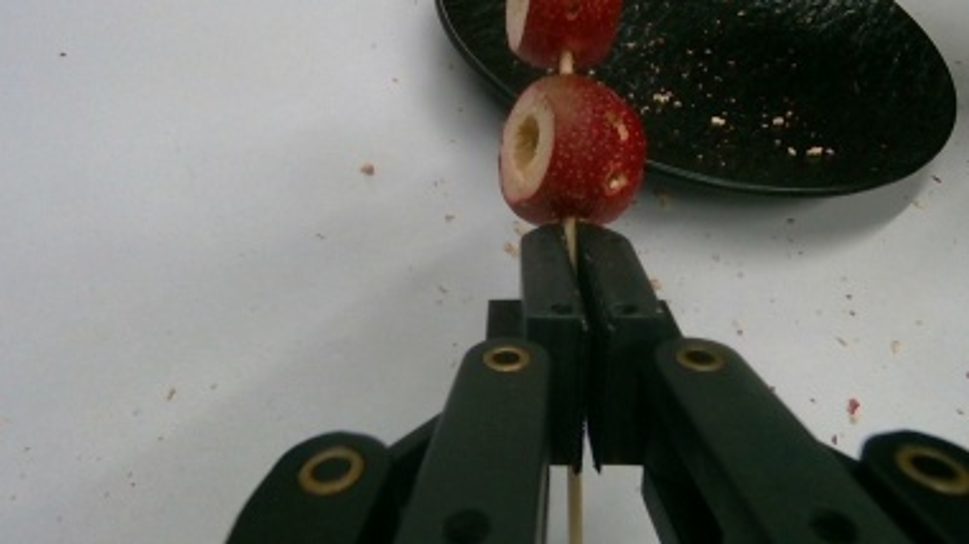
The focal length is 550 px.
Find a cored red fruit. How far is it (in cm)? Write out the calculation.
Pixel: (570, 153)
Edge pixels: (572, 74), (572, 217)
Apparent size = 217 - 74 = 143 px
Real size ~ 2.3 cm
Depth = focal length * real size / apparent size = 550 * 2.3 / 143 = 8.8 cm
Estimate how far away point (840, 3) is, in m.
0.255
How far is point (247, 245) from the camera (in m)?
0.155
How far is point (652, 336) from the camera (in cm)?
7.5
